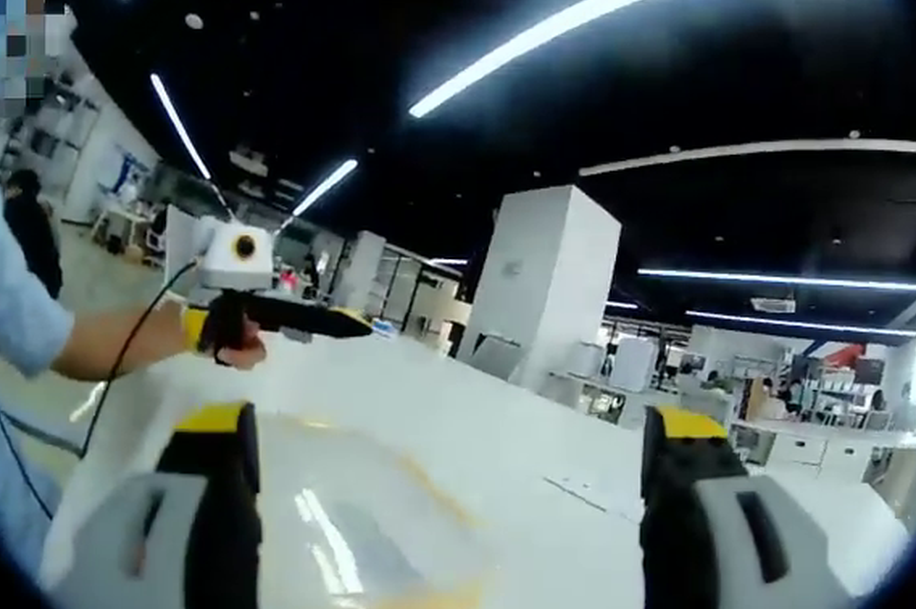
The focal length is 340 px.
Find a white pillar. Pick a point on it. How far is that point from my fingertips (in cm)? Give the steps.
Where the fingertips would meet: pixel (479, 402), depth ≈ 12.8 cm
White pillar: pixel (544, 289), depth ≈ 303.6 cm
Ahead = object depth − fingertip depth = 303.6 − 12.8 = 290.8 cm
Right of the fingertips ≈ 84.6 cm
Down from the fingertips ≈ 17.4 cm
Distance = √(ahead² + right² + down²) = √(290.8² + 84.6² + 17.4²) = 303.4 cm
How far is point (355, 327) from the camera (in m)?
0.299
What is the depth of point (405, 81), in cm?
277.9
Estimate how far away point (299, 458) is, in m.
0.299
